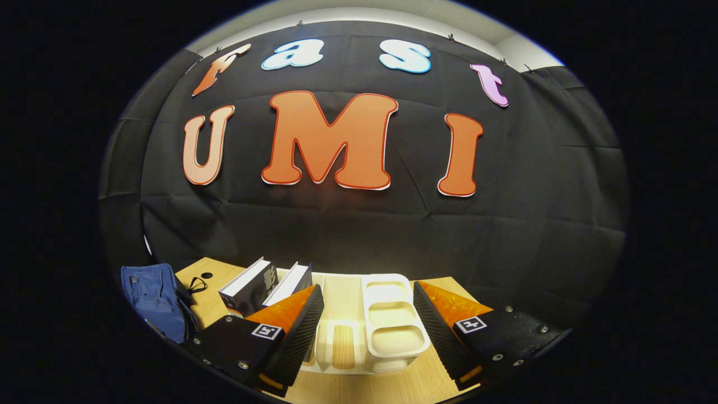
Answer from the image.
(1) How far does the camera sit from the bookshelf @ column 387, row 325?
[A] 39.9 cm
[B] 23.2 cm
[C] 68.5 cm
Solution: [B] 23.2 cm
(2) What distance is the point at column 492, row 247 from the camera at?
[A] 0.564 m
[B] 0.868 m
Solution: [A] 0.564 m
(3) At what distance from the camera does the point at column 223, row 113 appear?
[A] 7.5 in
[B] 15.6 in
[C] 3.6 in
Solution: [B] 15.6 in
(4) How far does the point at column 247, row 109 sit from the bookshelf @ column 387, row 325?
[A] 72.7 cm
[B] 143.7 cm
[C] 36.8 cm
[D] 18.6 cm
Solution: [A] 72.7 cm
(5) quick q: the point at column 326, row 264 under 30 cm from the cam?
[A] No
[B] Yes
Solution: [A] No
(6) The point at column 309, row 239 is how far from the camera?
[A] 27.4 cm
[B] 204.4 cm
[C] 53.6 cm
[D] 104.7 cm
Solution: [C] 53.6 cm
